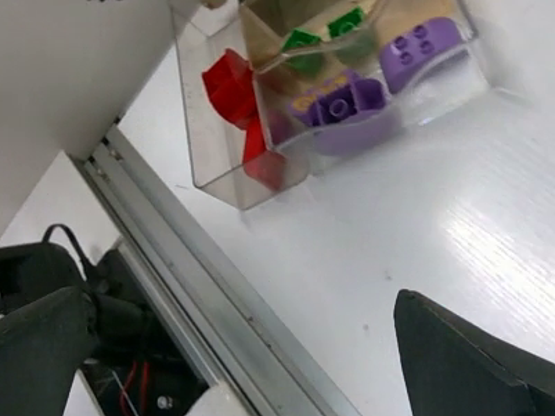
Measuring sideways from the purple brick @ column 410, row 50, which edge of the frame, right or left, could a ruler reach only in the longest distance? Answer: Left.
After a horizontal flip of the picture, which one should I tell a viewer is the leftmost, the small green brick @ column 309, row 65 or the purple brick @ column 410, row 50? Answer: The purple brick.
